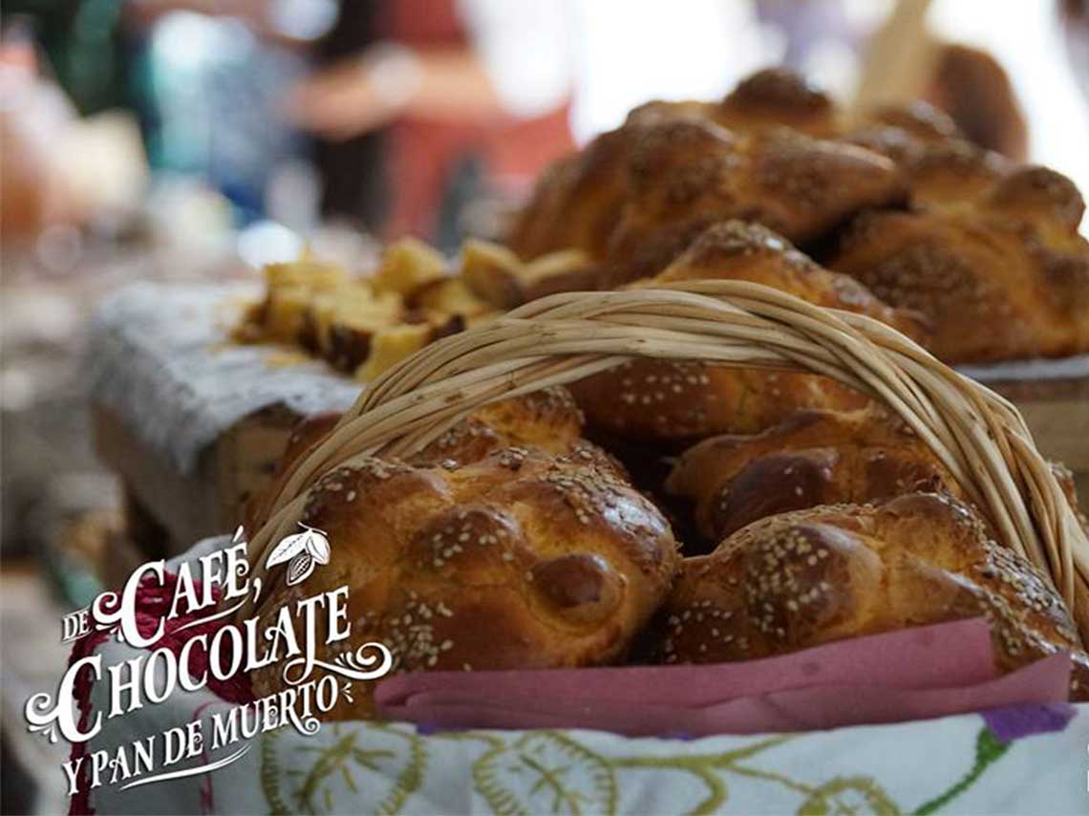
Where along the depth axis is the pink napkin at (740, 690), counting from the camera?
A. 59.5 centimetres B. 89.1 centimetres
B. 89.1 centimetres
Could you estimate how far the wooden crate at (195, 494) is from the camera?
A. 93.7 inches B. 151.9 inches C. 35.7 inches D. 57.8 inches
D. 57.8 inches
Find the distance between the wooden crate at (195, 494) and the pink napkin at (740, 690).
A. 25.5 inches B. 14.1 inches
A. 25.5 inches
